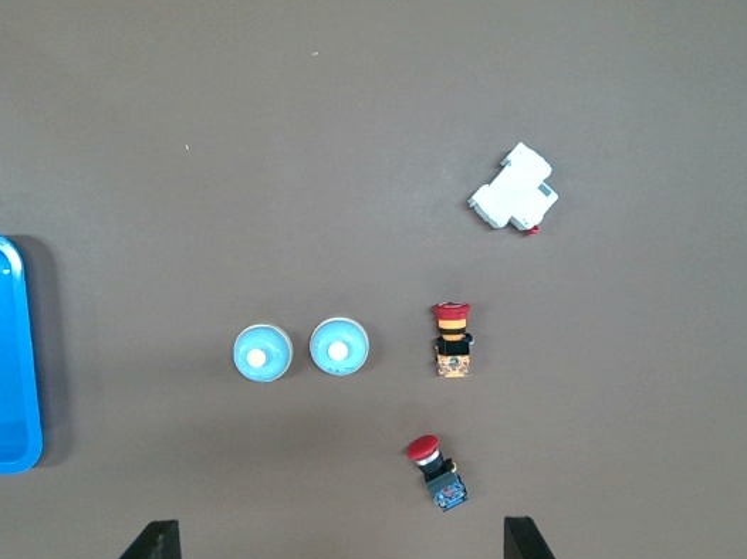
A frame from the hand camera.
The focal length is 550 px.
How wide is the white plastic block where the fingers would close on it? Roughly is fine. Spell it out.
Three inches
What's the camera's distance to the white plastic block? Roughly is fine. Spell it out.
Twenty-two inches
